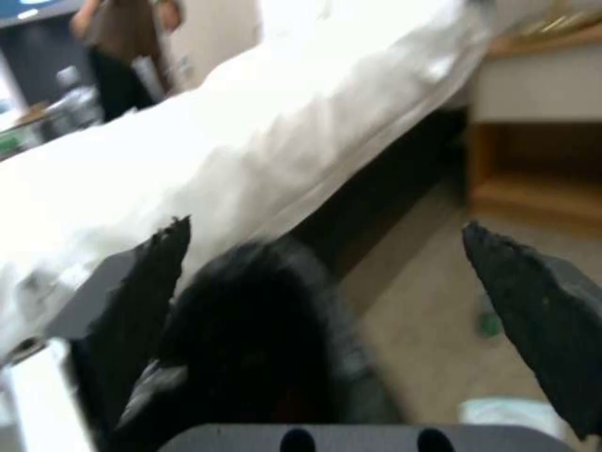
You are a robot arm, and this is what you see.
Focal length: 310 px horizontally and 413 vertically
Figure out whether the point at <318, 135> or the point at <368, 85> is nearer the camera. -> The point at <318, 135>.
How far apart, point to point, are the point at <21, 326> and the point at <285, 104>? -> About 50.4 centimetres.
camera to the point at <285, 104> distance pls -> About 63.6 centimetres.
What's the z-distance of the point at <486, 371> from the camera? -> About 69.6 centimetres.
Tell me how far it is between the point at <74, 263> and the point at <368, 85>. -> About 67.5 centimetres.
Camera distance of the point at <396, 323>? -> About 86.9 centimetres.
